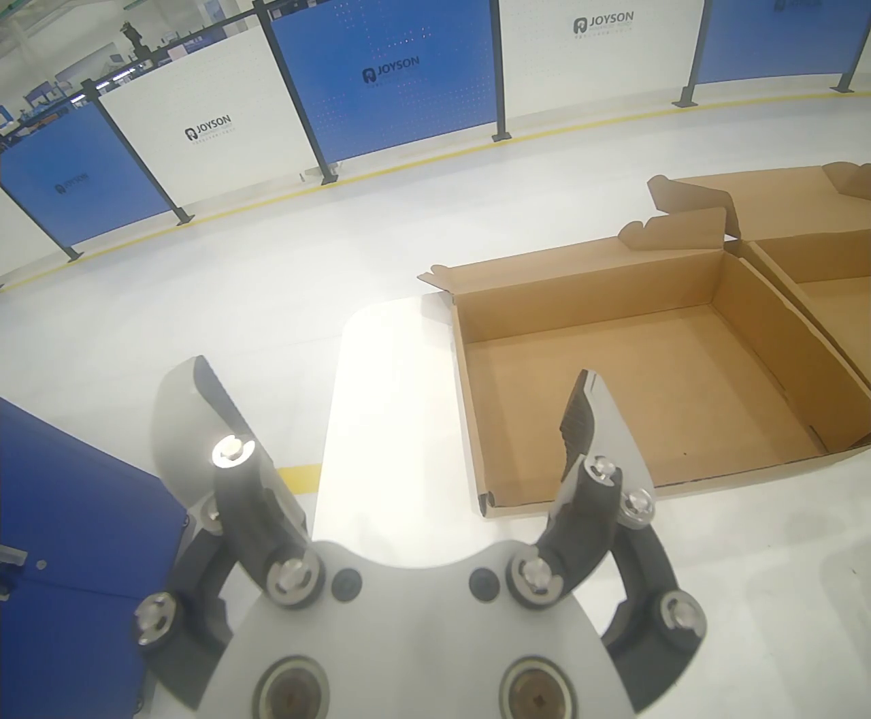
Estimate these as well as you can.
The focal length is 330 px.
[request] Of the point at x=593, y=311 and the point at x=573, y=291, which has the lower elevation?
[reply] The point at x=593, y=311
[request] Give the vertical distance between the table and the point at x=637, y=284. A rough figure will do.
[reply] 4cm
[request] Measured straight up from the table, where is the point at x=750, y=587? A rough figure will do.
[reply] 0cm
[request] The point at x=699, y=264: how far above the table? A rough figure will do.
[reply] 6cm
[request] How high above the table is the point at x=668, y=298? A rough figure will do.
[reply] 2cm
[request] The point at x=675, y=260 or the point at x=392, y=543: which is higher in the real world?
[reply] The point at x=675, y=260
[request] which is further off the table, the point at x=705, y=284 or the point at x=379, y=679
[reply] The point at x=379, y=679
